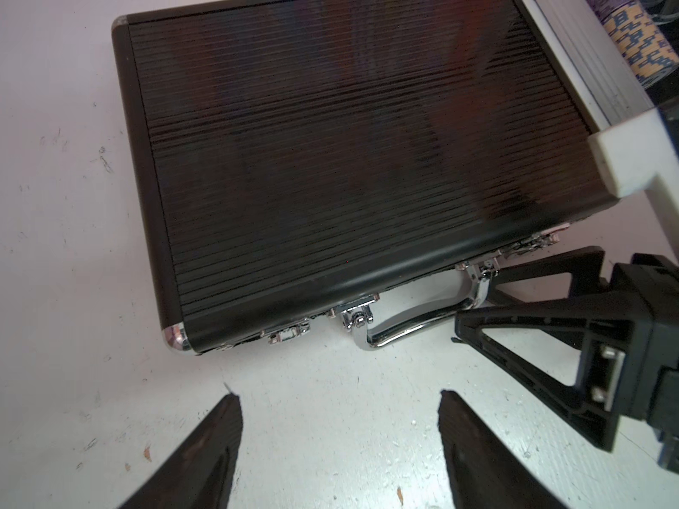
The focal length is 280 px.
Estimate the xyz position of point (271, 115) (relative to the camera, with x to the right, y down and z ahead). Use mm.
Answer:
(-42, -80, 174)

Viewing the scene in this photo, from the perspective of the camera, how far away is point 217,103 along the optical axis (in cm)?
17.3

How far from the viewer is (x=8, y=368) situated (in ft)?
0.596

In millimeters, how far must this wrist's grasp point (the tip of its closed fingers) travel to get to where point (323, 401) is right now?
112

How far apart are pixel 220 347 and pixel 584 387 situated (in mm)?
187

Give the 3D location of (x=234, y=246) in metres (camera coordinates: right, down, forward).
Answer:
(-0.056, -0.004, 0.152)

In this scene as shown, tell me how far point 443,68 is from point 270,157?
0.445 ft

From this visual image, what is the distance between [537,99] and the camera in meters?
0.200

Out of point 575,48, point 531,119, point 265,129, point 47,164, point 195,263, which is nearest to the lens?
point 195,263

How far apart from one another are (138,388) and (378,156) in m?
0.211

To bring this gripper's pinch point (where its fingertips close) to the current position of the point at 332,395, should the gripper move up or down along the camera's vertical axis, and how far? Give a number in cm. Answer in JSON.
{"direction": "down", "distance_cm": 4.3}

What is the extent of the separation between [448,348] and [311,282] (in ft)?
0.415

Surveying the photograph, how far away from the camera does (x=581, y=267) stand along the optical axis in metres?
0.199

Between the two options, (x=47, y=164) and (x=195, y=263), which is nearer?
(x=195, y=263)

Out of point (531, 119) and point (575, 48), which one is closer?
point (531, 119)

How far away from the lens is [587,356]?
0.465 ft

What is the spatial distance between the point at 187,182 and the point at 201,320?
0.237ft

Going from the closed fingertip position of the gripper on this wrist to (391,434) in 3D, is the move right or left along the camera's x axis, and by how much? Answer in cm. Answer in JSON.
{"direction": "right", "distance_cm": 3.7}

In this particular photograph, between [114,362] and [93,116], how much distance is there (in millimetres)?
185

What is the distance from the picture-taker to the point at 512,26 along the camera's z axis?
0.704 feet

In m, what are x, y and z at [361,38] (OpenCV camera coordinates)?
(0.015, -0.142, 0.198)

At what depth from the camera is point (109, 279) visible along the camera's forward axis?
0.201m

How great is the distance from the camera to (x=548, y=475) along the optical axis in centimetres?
20.3

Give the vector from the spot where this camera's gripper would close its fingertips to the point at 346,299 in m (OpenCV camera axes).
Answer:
(0.005, -0.026, 0.063)

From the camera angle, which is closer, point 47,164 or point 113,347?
point 113,347

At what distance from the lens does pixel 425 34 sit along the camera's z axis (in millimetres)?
204

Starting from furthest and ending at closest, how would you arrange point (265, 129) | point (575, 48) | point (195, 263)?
point (575, 48) > point (265, 129) > point (195, 263)
